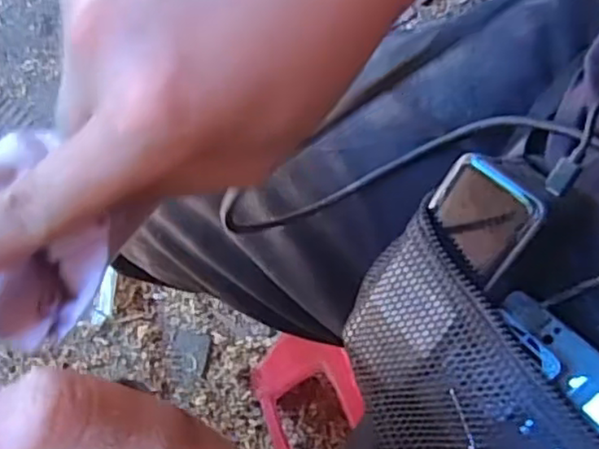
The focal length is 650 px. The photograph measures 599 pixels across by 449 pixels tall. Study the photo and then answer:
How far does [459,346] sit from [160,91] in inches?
8.95

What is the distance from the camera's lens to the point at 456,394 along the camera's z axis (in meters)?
0.334

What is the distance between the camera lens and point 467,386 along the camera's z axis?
1.081 feet

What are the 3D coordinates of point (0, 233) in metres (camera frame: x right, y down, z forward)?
(-0.081, 0.002, 0.166)

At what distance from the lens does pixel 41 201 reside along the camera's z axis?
0.545 ft

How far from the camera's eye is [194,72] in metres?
0.161

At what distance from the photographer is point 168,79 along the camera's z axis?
158mm

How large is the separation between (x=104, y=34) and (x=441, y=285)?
232 mm

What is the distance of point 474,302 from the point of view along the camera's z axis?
1.087 ft

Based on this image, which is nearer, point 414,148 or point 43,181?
point 43,181

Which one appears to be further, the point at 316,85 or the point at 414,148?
the point at 414,148

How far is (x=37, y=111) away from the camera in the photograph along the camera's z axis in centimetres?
105.2

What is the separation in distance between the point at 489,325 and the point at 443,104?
15.4 centimetres

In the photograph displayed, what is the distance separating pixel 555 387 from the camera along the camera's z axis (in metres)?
0.311

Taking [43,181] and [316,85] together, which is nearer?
[43,181]

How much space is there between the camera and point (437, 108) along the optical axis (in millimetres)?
421

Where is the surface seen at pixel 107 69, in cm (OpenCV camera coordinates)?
(-4.9, -3.9, 16.3)

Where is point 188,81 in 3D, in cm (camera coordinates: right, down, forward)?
(-2.8, -3.5, 16.0)

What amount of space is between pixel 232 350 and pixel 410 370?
1.926 ft

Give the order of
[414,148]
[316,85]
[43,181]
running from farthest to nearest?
[414,148], [316,85], [43,181]

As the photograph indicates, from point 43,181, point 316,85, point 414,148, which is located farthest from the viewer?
point 414,148

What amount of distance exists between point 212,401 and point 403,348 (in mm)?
582

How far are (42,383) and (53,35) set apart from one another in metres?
1.092
